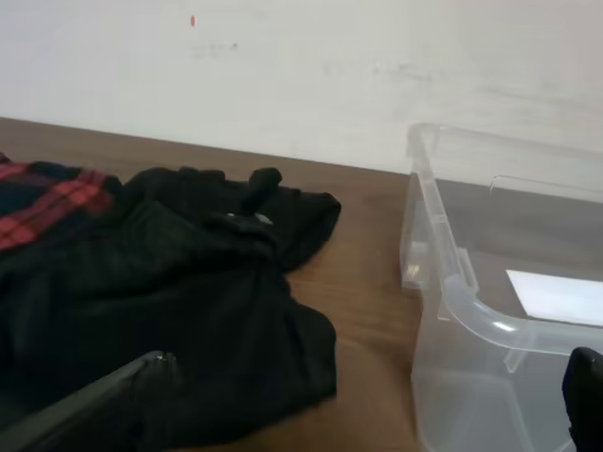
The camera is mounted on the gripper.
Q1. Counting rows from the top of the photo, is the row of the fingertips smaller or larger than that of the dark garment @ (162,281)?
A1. Larger

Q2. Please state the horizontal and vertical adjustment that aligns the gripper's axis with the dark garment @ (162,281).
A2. 13.1 cm left, 7.8 cm down

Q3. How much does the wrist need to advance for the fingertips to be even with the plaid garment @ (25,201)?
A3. Approximately 24.8 cm

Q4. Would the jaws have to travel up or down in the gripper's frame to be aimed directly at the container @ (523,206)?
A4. Down

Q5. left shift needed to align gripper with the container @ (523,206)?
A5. No

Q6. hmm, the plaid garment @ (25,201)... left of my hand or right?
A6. Left

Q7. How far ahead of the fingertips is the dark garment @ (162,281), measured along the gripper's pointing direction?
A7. Approximately 15.3 cm

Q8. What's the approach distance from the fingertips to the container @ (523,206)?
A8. Approximately 32.4 cm

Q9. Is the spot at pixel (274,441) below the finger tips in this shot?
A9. Yes

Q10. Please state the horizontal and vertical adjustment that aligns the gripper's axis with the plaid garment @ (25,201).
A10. 28.7 cm left, 6.0 cm down

